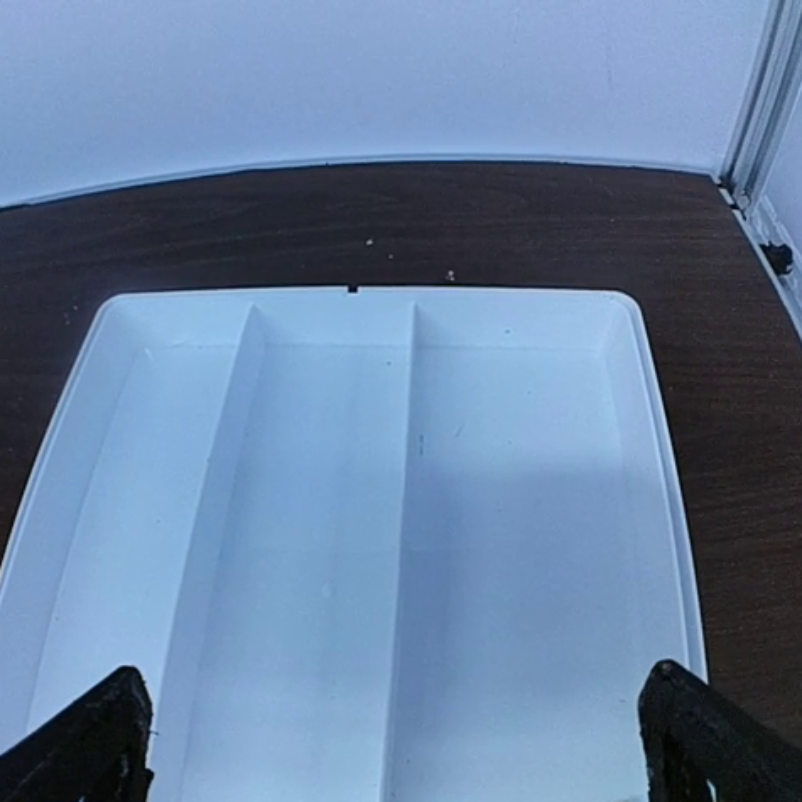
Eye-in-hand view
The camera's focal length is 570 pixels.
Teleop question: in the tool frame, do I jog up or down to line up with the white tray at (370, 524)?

Down.

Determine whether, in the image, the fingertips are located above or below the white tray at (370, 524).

Below.

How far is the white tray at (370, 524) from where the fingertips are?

148 mm.

